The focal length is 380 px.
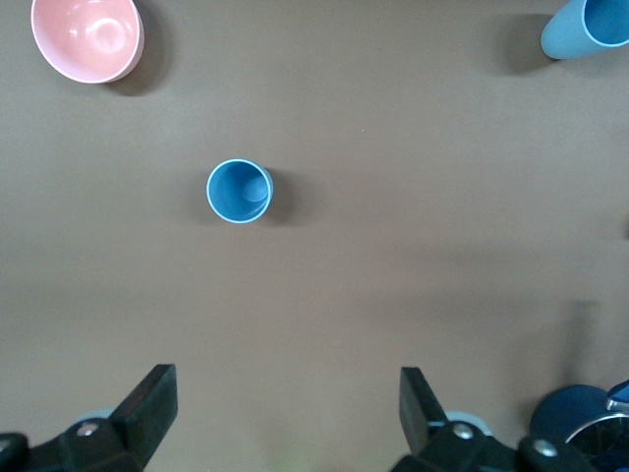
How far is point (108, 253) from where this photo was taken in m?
0.593

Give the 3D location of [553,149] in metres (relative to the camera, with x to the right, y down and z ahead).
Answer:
(0.347, -0.128, 0.553)

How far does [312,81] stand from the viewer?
537 millimetres

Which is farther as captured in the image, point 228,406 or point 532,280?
point 228,406

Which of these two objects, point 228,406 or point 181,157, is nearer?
point 181,157

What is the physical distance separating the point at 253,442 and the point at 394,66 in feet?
2.138

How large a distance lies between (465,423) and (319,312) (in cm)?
50.9

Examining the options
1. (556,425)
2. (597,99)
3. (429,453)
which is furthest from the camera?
(556,425)

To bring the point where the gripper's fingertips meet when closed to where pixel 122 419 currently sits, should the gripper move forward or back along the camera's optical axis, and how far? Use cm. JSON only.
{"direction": "back", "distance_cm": 5.1}

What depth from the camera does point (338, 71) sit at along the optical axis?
0.533 m

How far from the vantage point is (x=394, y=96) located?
1.771 ft

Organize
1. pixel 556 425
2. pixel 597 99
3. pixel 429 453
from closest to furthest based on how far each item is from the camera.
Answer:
pixel 429 453 → pixel 597 99 → pixel 556 425

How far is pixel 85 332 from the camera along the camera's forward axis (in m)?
0.622

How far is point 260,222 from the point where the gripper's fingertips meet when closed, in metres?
0.431

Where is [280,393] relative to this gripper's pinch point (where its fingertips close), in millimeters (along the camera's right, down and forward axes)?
(-51, 205, 478)

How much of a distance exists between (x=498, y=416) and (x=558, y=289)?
24.1cm

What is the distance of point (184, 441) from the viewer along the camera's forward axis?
663 mm

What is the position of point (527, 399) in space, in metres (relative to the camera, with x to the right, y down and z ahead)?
(0.357, 0.275, 0.639)

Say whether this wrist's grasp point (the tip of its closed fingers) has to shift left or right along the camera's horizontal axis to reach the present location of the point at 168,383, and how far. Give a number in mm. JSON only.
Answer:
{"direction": "left", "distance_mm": 45}

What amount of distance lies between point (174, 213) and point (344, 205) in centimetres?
25.9

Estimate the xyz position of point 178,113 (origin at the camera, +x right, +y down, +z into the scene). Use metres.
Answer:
(-0.201, -0.179, 0.548)

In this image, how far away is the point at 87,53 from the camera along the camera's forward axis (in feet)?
1.700

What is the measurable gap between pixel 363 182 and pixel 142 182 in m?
0.332

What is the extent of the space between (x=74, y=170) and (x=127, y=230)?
116 mm

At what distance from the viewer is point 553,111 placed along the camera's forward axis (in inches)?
21.32

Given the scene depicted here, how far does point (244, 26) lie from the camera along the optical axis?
52.2 centimetres

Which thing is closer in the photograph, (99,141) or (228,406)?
(99,141)
